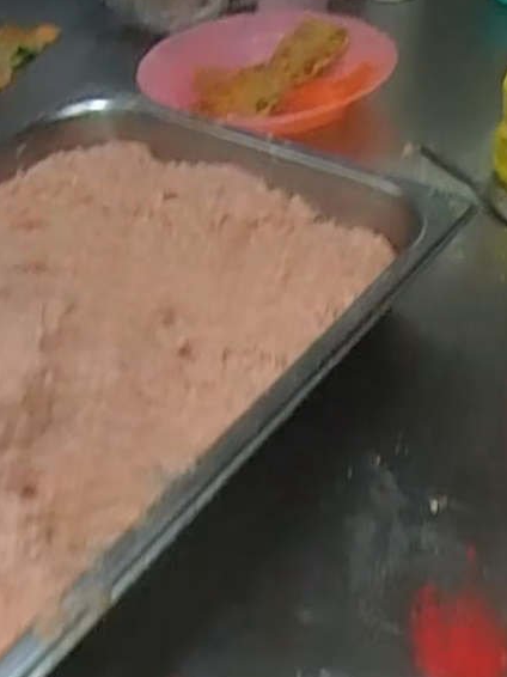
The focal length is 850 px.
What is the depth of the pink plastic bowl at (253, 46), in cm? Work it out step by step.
Edge pixels: (136, 72), (393, 72)
Actual span ≈ 22.7 cm
Apparent span = 393 − 136 = 257 px
Distance from the camera = focal length × actual span / apparent span = 850 × 22.7 / 257 = 75.1 cm
